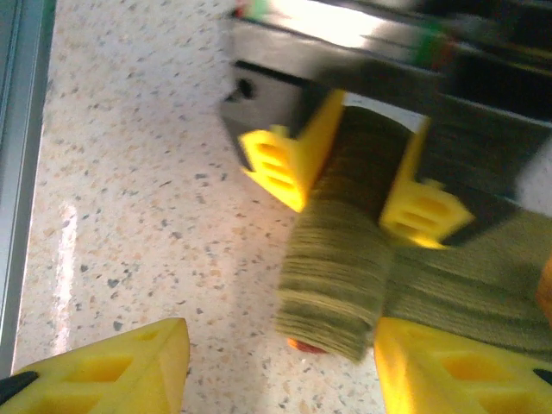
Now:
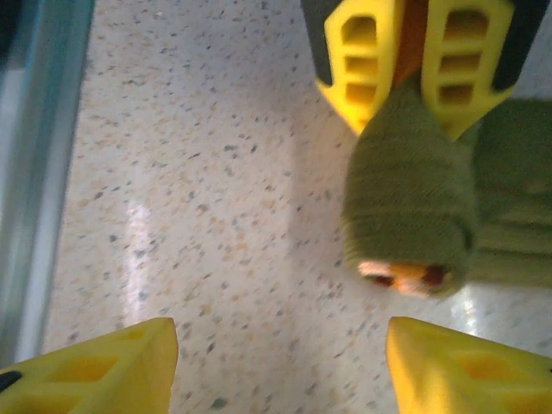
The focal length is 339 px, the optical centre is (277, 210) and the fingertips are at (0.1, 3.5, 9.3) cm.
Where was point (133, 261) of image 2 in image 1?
[107, 291]
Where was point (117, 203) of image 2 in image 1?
[87, 231]
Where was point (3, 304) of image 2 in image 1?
out of view
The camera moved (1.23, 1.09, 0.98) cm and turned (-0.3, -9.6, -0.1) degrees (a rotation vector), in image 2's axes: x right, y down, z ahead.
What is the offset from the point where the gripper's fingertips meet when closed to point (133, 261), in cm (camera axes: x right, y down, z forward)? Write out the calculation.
Match in image 1: (107, 291)
Lens distortion: small
Corrected for the turn = (107, 291) rotated by (0.3, 9.6, 0.1) degrees = (173, 284)
Parallax in x = 173 - 133 = 40 px
Pixels from centre = 173 - 277 = -104 px
Depth = (focal length * move right - pixels from centre * move ahead) / parallax = (339 * 1.23 - (-104) * 0.98) / 40 = (416.97 - (-101.92)) / 40 = 518.89 / 40 = 13.0 cm
Right of the camera = (x - centre x) * depth / focal length = (133 - 277) * 13.0 / 339 = -5.5 cm
Down from the camera = (y - centre y) * depth / focal length = (261 - 210) * 13.0 / 339 = 2.0 cm
From the fingertips = (right, down, depth) - fingertips = (-5.5, 2.0, 13.0) - (0.1, 3.5, 9.3) = (-5.6, -1.5, 3.7) cm
Between the fingers? no
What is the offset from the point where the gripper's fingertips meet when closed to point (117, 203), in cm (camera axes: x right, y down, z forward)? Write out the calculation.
Match in image 1: (87, 231)
Lens distortion: small
Corrected for the turn = (87, 231) rotated by (0.3, 9.6, 0.1) degrees = (156, 227)
Parallax in x = 156 - 117 = 39 px
Pixels from centre = 156 - 277 = -121 px
Depth = (focal length * move right - pixels from centre * move ahead) / parallax = (339 * 1.23 - (-121) * 0.98) / 39 = (416.97 - (-118.58)) / 39 = 535.55 / 39 = 13.7 cm
Right of the camera = (x - centre x) * depth / focal length = (117 - 277) * 13.7 / 339 = -6.5 cm
Down from the camera = (y - centre y) * depth / focal length = (203 - 210) * 13.7 / 339 = -0.3 cm
From the fingertips = (right, down, depth) - fingertips = (-6.5, -0.3, 13.7) - (0.1, 3.5, 9.3) = (-6.6, -3.8, 4.4) cm
Between the fingers? no
